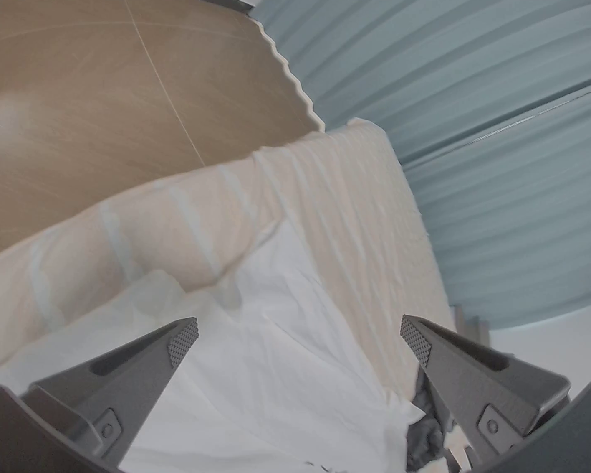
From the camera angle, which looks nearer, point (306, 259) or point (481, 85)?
point (306, 259)

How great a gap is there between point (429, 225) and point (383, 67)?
108.3cm

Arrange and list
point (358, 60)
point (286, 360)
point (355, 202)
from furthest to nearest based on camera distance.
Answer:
point (358, 60), point (355, 202), point (286, 360)

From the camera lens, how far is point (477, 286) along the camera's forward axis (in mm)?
1393

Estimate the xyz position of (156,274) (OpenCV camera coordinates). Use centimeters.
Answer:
(-12.1, 3.5, 16.9)

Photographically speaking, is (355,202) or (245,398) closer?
(245,398)

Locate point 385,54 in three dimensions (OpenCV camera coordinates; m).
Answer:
(0.545, -1.080, 0.961)

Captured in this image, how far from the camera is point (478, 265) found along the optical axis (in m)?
1.296

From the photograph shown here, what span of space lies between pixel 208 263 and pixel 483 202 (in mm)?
1562

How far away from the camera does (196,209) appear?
22.5 centimetres

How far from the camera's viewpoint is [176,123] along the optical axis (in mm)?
644

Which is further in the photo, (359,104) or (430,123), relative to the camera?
(359,104)

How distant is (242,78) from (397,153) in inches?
40.88

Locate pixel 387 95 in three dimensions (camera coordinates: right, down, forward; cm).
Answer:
(57.3, -85.9, 109.8)

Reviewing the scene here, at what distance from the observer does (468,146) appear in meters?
0.978

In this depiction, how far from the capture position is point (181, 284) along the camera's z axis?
0.184m

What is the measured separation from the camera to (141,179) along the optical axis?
0.533 meters

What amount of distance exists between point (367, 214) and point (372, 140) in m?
0.434

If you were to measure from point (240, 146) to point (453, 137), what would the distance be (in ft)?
3.938

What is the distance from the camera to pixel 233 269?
0.228m

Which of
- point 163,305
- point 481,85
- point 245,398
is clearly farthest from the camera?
point 481,85

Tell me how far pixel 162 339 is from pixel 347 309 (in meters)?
0.340

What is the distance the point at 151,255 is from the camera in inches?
6.90
